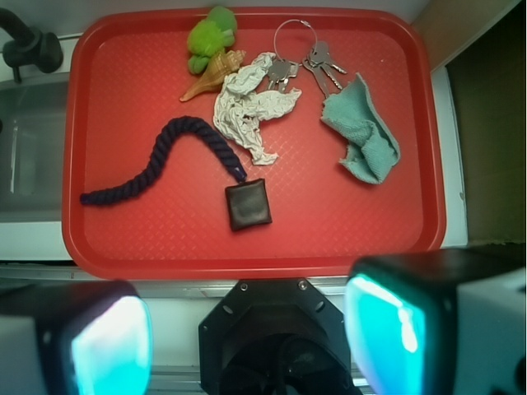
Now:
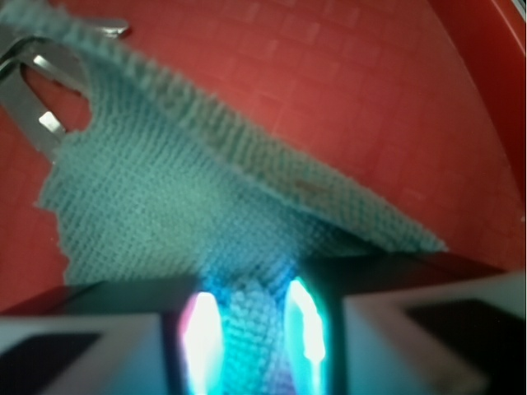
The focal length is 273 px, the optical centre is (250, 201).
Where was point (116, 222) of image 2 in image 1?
[329, 111]
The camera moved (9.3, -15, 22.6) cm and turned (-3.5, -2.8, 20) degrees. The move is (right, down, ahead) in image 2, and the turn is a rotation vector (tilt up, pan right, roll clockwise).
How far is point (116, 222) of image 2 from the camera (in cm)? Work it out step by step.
In image 1: (329, 111)
Lens distortion: small
Without the rotation = (329, 111) rotated by (3.5, 2.8, -20) degrees = (305, 66)
Parallax in x = 305 − 116 = 189 px
Pixels from centre = 305 − 250 = 55 px
Depth = (focal length × move right − pixels from centre × move ahead) / parallax = (273 × 9.3 − 55 × 22.6) / 189 = (2538.9 − 1243) / 189 = 1295.9 / 189 = 6.9 cm
